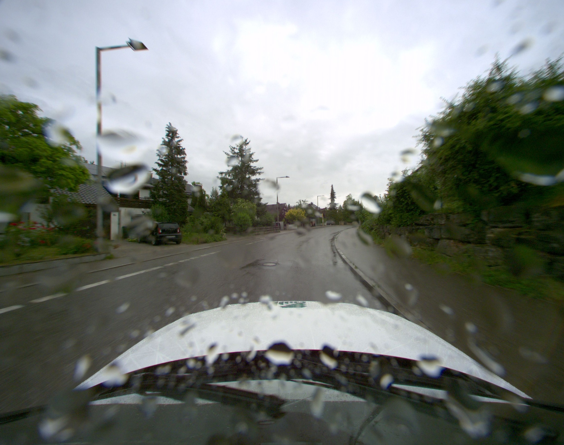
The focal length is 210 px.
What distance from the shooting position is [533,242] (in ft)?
13.4

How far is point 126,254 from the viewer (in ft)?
30.3

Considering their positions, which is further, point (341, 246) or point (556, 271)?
point (341, 246)

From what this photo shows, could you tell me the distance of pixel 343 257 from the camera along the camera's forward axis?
28.4 ft

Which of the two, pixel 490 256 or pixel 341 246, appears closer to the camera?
pixel 490 256

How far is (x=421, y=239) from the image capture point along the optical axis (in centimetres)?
764

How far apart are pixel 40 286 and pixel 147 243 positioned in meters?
9.56

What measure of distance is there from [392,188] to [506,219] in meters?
5.86

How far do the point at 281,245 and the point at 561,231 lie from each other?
11.4m

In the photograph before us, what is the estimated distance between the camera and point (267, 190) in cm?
3285

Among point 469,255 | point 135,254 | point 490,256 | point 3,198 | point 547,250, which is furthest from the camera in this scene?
point 3,198

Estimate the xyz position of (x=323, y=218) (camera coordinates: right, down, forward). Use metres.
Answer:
(9.93, -0.66, 56.58)

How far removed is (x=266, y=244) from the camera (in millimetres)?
14288

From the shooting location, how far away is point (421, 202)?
9.08 meters

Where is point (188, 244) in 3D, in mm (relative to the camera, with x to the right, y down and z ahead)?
(-6248, 1468, 13546)

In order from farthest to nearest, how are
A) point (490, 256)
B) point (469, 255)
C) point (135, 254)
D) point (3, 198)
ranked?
point (3, 198) > point (135, 254) > point (469, 255) > point (490, 256)

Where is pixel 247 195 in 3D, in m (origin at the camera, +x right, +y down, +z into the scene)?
(-5.32, -3.47, 28.97)

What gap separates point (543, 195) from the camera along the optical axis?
4399mm

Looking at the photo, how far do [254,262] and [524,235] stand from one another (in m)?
7.24

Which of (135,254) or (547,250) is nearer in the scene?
(547,250)

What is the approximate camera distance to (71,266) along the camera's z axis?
269 inches

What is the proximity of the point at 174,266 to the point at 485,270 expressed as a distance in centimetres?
857

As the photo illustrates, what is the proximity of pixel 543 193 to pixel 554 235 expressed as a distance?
3.97ft
